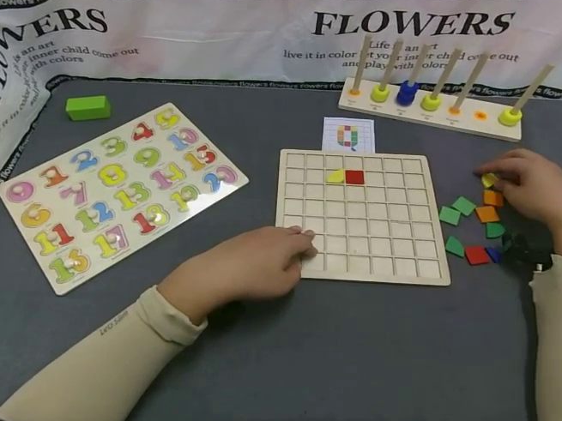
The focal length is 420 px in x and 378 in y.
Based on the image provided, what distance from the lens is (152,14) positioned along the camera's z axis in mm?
603

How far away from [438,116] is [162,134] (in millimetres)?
447

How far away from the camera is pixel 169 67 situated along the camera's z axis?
699 millimetres

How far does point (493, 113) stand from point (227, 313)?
1.770 ft

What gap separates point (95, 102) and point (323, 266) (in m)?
0.460

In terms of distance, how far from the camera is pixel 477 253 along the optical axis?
560 mm

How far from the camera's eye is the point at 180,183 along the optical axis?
60.7cm

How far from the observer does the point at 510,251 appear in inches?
21.36

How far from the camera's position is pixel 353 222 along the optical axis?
58.3 cm

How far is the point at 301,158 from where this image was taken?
63.4 centimetres

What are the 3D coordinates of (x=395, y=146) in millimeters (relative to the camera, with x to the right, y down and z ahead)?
(180, -112, 654)

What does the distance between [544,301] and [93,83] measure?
772 millimetres

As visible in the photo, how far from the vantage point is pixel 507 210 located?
0.593 m

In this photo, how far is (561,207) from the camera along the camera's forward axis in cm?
49.9

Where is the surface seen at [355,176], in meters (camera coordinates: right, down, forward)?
(0.111, -0.057, 0.621)

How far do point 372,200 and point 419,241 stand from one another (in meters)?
0.088

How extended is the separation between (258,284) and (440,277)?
25.4 cm

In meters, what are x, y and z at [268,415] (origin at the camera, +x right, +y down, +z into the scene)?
(-0.014, 0.240, 0.467)
